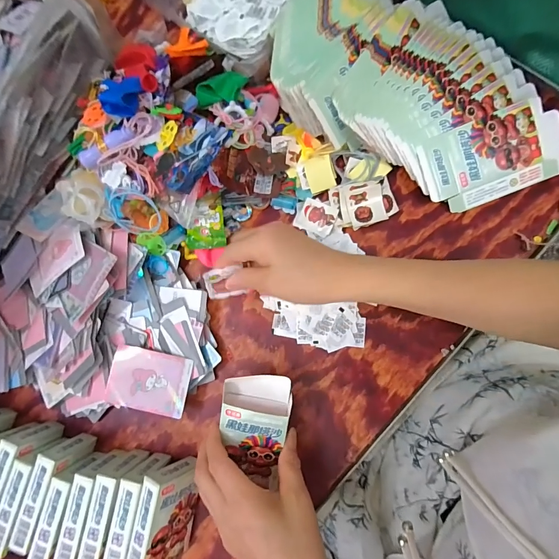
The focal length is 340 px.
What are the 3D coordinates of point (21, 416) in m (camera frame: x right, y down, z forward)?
(-0.319, 0.169, 0.419)

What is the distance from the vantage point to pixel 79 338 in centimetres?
36.9

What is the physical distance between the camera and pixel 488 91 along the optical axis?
13.43 inches

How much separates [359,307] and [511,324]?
0.14 meters

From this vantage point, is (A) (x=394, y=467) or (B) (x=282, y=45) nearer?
(B) (x=282, y=45)

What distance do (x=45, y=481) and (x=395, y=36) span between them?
1.805ft

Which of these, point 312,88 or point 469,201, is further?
point 469,201

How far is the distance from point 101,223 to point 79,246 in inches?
1.35

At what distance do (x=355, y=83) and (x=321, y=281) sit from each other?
203 millimetres

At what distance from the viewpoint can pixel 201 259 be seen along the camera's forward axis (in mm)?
396

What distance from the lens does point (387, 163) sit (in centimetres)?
37.1

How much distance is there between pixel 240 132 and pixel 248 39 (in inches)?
4.59

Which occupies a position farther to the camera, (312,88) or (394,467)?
(394,467)

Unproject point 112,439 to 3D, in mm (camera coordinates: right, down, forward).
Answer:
(-196, 187, 396)

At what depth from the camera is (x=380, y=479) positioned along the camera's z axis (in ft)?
1.27

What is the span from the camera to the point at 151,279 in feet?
1.29

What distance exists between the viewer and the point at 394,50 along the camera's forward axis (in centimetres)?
32.9

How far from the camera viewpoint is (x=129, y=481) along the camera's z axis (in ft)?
1.05

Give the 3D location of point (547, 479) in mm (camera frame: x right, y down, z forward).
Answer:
(153, 114, 193)

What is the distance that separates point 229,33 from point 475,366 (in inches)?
18.80

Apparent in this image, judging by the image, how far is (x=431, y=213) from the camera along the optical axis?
369mm
